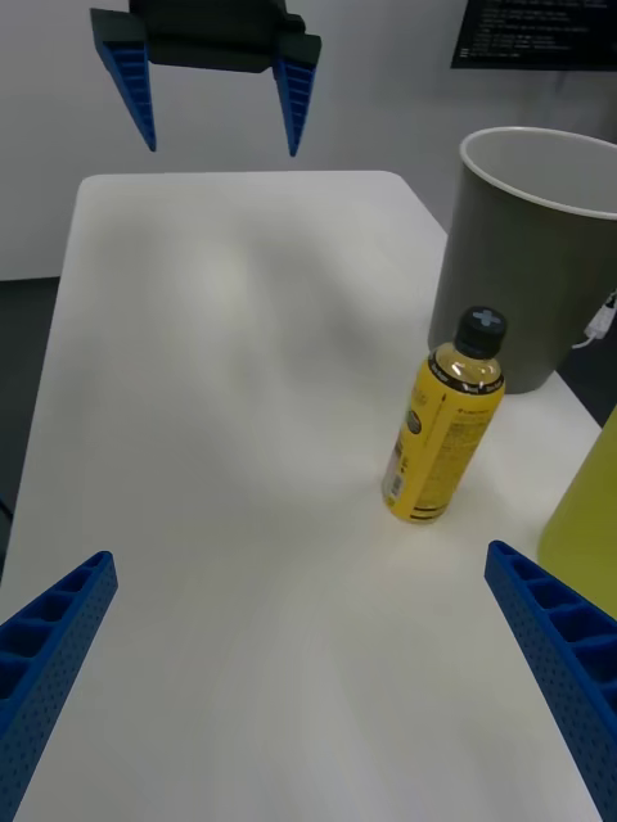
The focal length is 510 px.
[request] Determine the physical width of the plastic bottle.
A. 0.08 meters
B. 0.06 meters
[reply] B
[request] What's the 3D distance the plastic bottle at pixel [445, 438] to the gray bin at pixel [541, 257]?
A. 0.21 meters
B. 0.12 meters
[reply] A
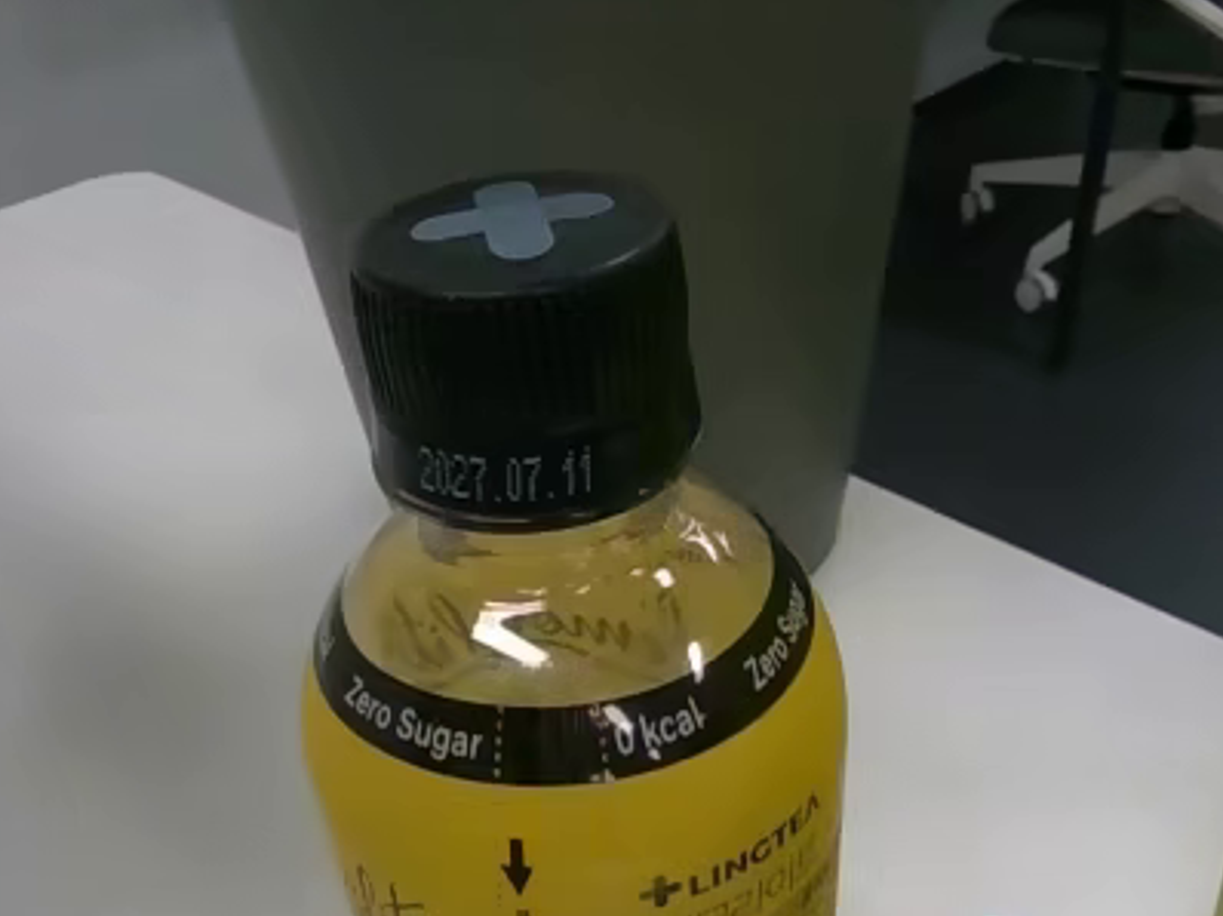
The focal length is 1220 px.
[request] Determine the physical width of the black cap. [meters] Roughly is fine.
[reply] 0.03 meters.
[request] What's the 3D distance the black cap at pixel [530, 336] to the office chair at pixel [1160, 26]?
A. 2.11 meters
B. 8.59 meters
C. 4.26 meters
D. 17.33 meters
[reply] A
